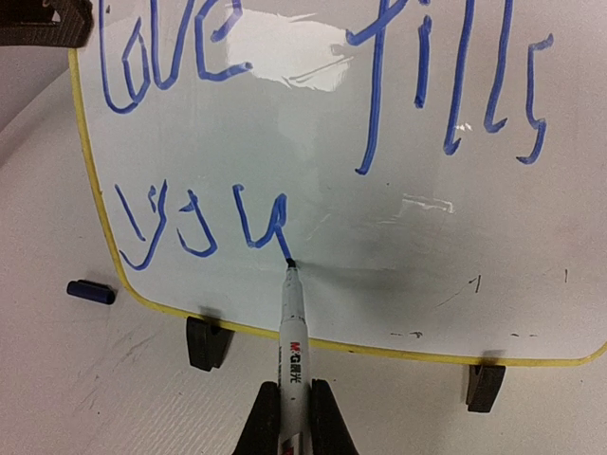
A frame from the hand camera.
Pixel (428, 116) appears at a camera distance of 0.098 m.
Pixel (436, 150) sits 0.104 m from the camera.
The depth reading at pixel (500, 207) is 0.108 m.
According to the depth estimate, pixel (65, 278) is 0.219 m from the camera.
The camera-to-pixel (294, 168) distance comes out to 0.119 m.
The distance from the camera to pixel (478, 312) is 0.135 m.
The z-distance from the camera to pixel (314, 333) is 0.164 m.
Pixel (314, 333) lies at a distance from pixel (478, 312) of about 0.083 m.
